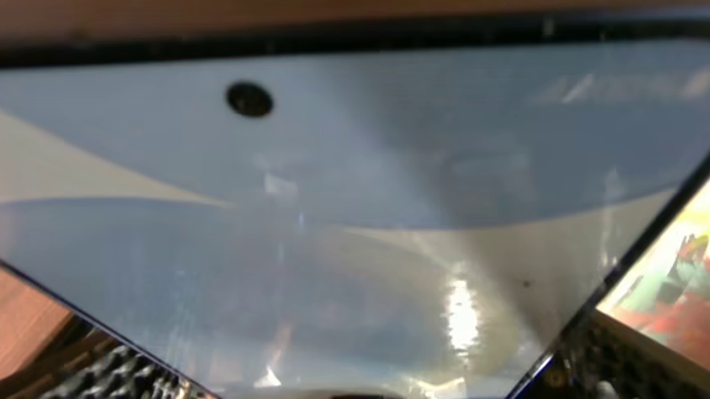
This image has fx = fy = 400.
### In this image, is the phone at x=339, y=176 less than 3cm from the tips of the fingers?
no

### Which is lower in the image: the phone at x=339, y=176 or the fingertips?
the fingertips

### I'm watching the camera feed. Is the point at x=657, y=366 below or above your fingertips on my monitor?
below

